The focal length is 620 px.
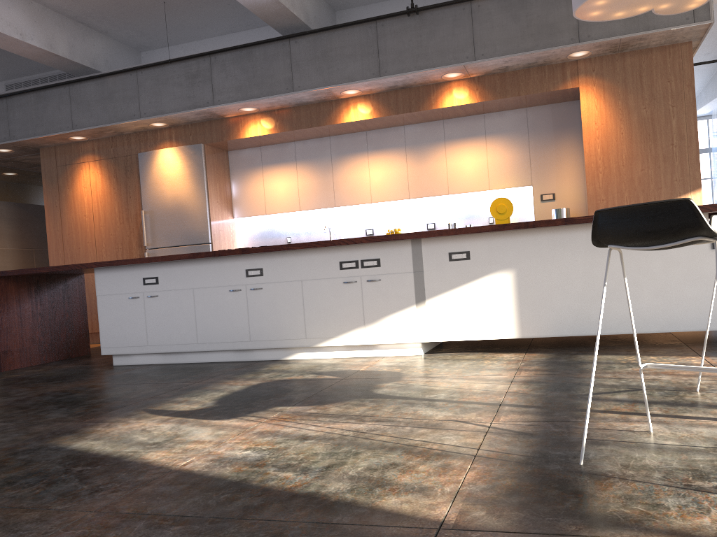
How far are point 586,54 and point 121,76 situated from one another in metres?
5.34

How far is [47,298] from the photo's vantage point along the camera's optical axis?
255 inches

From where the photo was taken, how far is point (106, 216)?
322 inches

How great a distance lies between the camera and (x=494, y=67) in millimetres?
6447

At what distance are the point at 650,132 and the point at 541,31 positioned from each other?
1.49 meters

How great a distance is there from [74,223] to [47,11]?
8.69ft

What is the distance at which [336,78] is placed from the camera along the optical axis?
21.9 ft

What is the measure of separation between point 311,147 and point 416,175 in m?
1.44

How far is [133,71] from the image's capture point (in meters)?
7.40

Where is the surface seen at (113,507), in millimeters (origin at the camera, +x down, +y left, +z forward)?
(713, 855, 1953)

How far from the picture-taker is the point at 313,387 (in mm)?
3834

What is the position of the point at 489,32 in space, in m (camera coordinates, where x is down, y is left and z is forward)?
(-2.49, -1.04, 6.18)

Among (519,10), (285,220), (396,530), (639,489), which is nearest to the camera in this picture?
(396,530)

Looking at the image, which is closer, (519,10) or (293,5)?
(519,10)

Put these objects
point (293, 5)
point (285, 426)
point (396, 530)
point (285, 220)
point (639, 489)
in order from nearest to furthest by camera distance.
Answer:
point (396, 530) < point (639, 489) < point (285, 426) < point (293, 5) < point (285, 220)

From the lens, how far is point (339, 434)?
2.64 meters

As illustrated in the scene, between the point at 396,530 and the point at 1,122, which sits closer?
the point at 396,530

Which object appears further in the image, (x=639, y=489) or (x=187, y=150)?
(x=187, y=150)

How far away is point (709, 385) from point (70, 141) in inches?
319

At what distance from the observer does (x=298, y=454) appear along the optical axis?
2.38 metres

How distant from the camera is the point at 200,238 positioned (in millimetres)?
7726

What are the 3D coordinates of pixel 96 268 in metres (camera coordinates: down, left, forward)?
(-0.12, 2.64, 5.70)

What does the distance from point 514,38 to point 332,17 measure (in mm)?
2607
